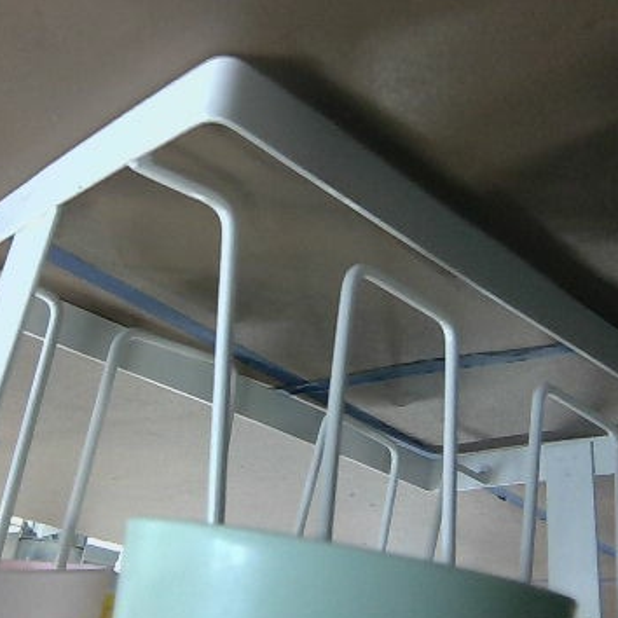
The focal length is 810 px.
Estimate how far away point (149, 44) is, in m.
0.15
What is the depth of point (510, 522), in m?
0.45
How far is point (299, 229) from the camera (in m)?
0.20
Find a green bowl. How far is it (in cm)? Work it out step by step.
Location: (198, 580)
Endpoints: (119, 580), (508, 580)
Size in the image = 508 - 119 = 389 px
Actual size ≈ 5.7 cm
Distance from the camera = focal length · actual size / size in the image = 810 · 5.7 / 389 = 11.9 cm
